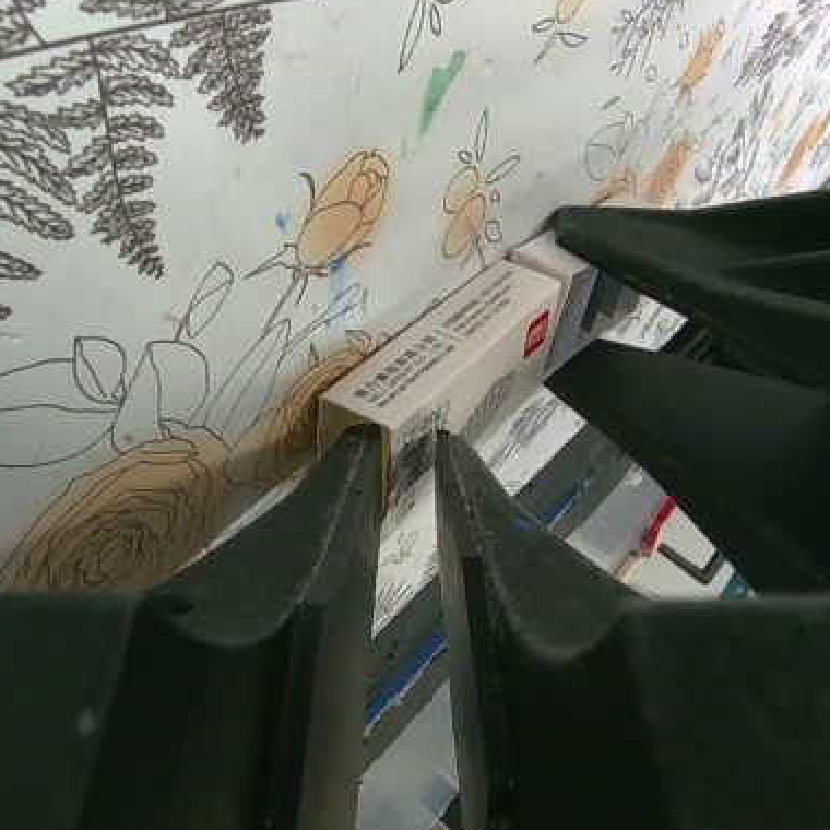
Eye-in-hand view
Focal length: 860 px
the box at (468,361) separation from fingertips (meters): 0.019
